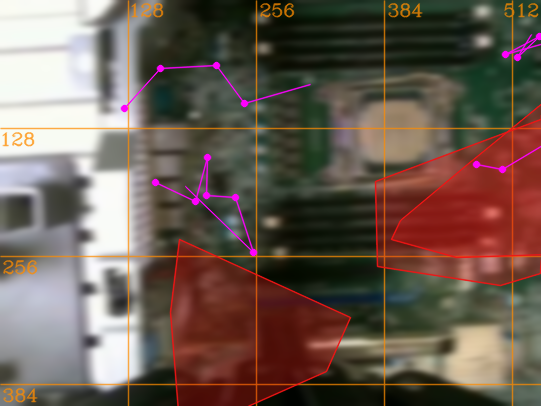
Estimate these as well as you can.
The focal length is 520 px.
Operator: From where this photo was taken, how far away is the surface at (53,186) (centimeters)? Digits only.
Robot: 35.5
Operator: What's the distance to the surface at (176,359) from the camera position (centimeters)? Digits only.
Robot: 27.5
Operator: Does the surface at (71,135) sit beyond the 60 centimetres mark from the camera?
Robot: no
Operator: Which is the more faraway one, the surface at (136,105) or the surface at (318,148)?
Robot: surface at (318,148)
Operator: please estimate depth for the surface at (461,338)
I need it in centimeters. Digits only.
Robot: 36.9
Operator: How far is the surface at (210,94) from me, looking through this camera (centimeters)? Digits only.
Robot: 35.2
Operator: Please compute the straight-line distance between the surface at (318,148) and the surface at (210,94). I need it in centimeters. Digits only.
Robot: 8.4
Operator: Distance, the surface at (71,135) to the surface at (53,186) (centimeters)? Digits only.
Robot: 4.1
